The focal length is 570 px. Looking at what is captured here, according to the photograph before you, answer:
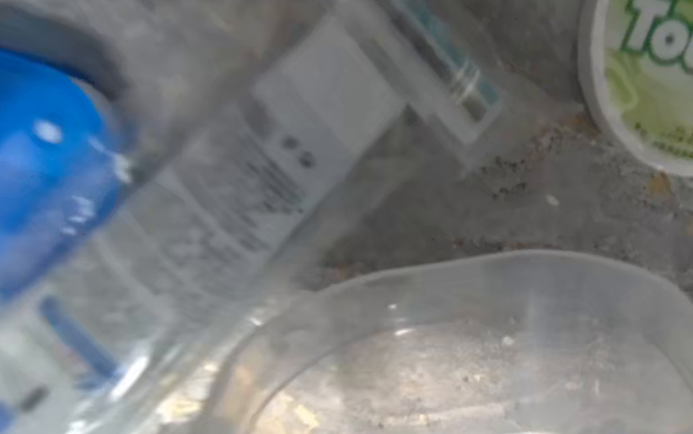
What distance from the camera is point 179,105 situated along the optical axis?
117mm

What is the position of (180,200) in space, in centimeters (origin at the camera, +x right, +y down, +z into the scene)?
(-2.9, -0.2, 11.6)

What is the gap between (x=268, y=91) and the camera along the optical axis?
114 mm

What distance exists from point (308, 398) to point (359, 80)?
63 mm

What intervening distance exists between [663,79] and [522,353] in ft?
0.20

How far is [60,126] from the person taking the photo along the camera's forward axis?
117mm

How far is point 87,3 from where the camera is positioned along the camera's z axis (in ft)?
0.38

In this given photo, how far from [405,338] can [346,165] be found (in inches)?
1.42

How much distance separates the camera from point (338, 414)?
128 millimetres

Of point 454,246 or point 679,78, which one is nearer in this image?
point 679,78

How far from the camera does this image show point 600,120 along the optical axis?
103 mm

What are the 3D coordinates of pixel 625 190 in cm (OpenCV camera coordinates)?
(5.8, -0.6, 11.0)

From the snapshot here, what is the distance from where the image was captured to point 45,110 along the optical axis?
0.12 metres

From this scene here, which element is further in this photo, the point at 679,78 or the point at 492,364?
the point at 492,364

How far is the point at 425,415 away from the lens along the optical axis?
127 mm

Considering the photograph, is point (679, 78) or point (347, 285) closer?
point (679, 78)

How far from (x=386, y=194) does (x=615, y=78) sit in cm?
4.8

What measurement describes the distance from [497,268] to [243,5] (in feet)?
0.21

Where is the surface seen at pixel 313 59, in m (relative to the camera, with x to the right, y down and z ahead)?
(-0.005, -0.026, 0.112)

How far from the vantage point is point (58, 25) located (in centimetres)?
11.6

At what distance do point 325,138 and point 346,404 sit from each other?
54mm
